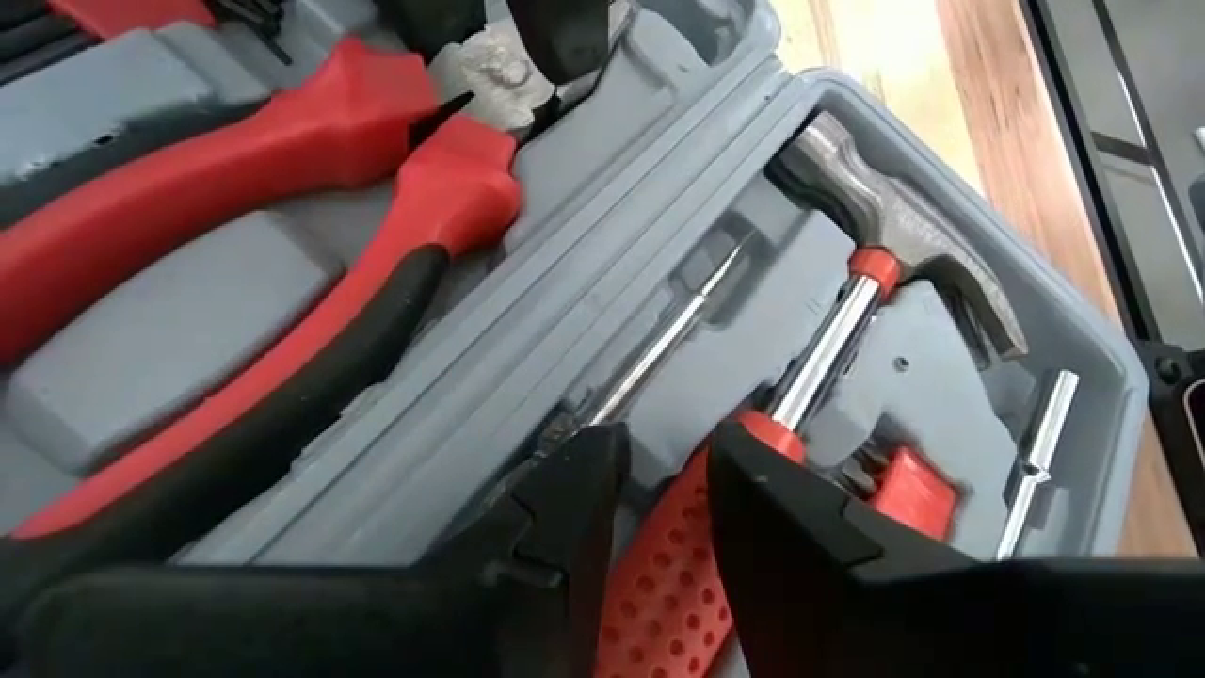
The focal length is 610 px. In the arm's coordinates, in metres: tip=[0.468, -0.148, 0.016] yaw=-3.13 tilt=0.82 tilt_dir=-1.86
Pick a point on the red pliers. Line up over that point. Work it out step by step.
Red pliers: at (328, 138)
Going straight down, the gripper lands at: (664, 450)
Gap right in the picture ≈ -0.062 m
Gap up in the picture ≈ 0.043 m
Picture right, in the arm's axes = (cos(yaw), sin(yaw)) = (cos(-3.13), sin(-3.13)) = (-1.000, -0.012)
Picture up, in the arm's axes = (-sin(yaw), cos(yaw)) = (0.012, -1.000)
Move = gap right × picture right + gap up × picture up = -0.062 × (-1.000, -0.012) + 0.043 × (0.012, -1.000) = (0.063, -0.042) m
Target = tip + move = (0.468, -0.148) + (0.063, -0.042) = (0.531, -0.190) m
Distance to move = √(0.063² + (-0.042)²) = 0.076 m
Already lined up (within 0.02 m)? 0.076 ≥ 0.02, so no
